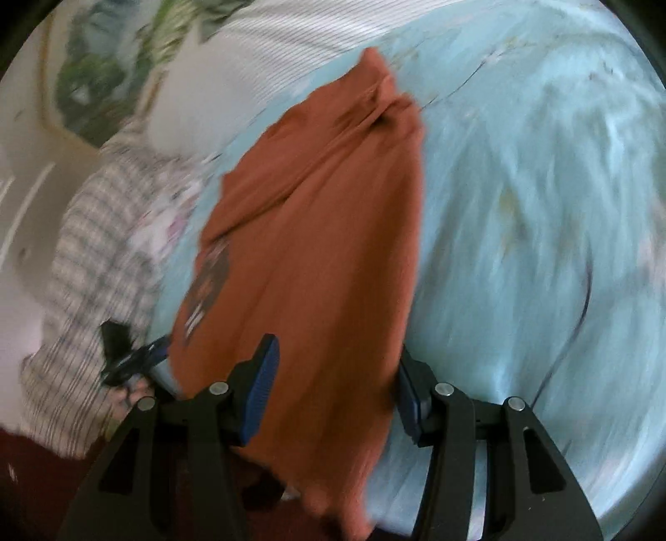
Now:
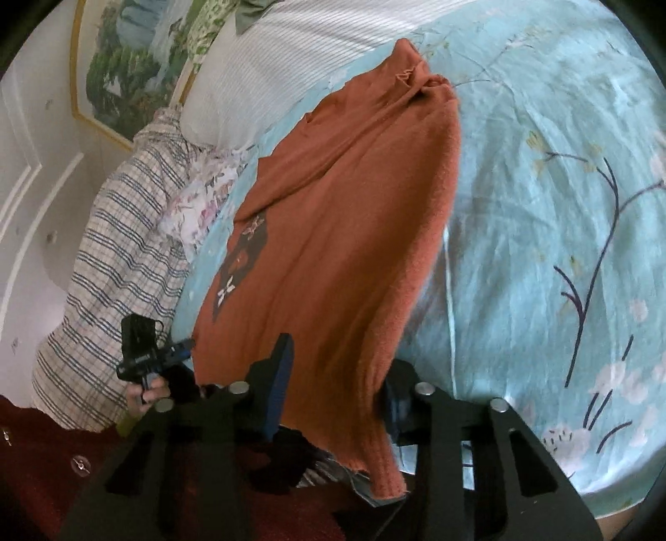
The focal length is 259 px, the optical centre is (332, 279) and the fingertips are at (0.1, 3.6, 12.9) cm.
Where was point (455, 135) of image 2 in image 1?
[417, 184]
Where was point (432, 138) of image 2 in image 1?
[392, 182]
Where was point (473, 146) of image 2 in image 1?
[436, 200]
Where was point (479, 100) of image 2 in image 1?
[448, 132]
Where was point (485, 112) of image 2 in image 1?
[453, 151]
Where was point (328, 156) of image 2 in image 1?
[290, 180]
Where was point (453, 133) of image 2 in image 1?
[414, 180]
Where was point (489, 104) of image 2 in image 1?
[459, 140]
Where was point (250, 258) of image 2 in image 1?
[217, 284]
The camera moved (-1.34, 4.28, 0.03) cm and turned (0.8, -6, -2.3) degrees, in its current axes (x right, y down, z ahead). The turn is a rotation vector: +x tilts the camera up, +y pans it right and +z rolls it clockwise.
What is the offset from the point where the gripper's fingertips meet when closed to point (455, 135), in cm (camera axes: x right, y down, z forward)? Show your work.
Same point in image 1: (417, 184)
Lens distortion: too large to triangulate
Depth by eye ≈ 12.9 cm
Right of the camera ≈ 7.6 cm
Down from the camera ≈ -8.9 cm
Offset = (right, down, depth) - fingertips = (7.6, -8.9, 12.9) - (0.1, 3.6, 12.9) = (7.5, -12.5, 0.0) cm
Between the fingers? no
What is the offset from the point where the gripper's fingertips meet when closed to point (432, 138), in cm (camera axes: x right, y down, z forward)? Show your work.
Same point in image 1: (392, 182)
Lens distortion: too large to triangulate
Depth by eye ≈ 14.7 cm
Right of the camera ≈ 6.7 cm
Down from the camera ≈ -9.6 cm
Offset = (right, down, depth) - fingertips = (6.7, -9.6, 14.7) - (0.1, 3.6, 12.9) = (6.6, -13.2, 1.8) cm
Between the fingers? no
